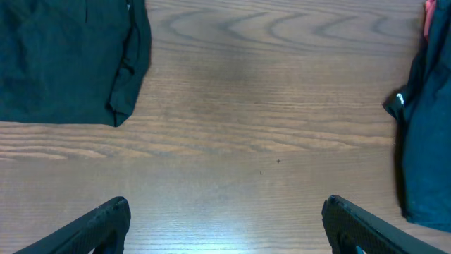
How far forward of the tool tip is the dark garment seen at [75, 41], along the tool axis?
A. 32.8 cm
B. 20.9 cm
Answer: A
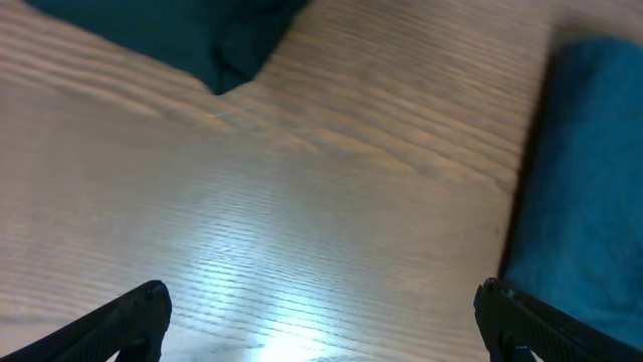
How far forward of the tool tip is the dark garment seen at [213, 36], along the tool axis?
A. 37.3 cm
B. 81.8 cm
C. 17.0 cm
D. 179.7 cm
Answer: C
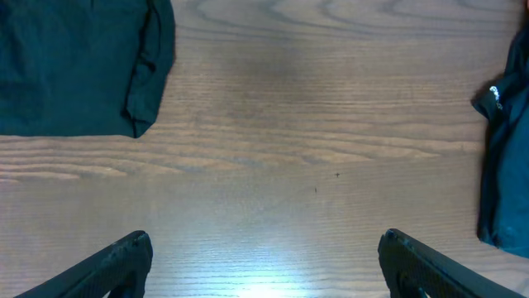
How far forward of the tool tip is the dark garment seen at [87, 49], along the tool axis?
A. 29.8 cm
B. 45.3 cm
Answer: A
